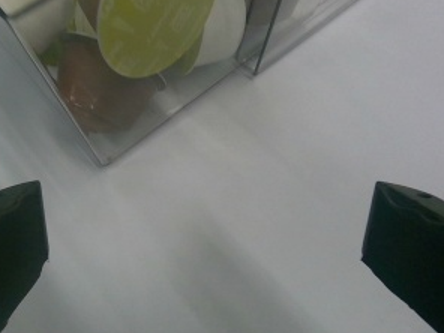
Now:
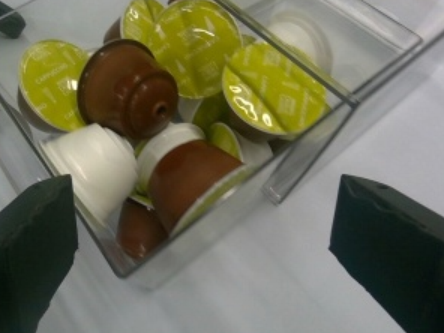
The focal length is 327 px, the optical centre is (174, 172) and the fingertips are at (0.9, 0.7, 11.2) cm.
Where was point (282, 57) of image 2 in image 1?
out of view
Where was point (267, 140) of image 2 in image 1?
out of view
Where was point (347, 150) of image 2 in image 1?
[332, 24]
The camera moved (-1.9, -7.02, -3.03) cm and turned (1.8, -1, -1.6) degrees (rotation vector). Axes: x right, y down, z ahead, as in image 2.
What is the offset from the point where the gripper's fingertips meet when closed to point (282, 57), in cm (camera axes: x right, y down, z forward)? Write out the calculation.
In image 1: out of view, so can't triangulate
Estimated depth: about 16.7 cm
Right of the camera = (x - centre x) * depth / focal length = (282 - 174) * 16.7 / 327 = 5.5 cm
Down from the camera = (y - centre y) * depth / focal length = (57 - 172) * 16.7 / 327 = -5.9 cm
From the fingertips = (right, down, depth) - fingertips = (5.5, -5.9, 16.7) - (0.9, 0.7, 11.2) = (4.6, -6.6, 5.5) cm
Is that point where the fingertips would close? no
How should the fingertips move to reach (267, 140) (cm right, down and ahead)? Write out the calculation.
In image 1: out of view, so can't triangulate
Estimated depth: about 16.9 cm
Right of the camera = (x - centre x) * depth / focal length = (267 - 174) * 16.9 / 327 = 4.8 cm
Down from the camera = (y - centre y) * depth / focal length = (140 - 172) * 16.9 / 327 = -1.7 cm
From the fingertips = (right, down, depth) - fingertips = (4.8, -1.7, 16.9) - (0.9, 0.7, 11.2) = (3.9, -2.4, 5.7) cm
Is that point where the fingertips would close? no
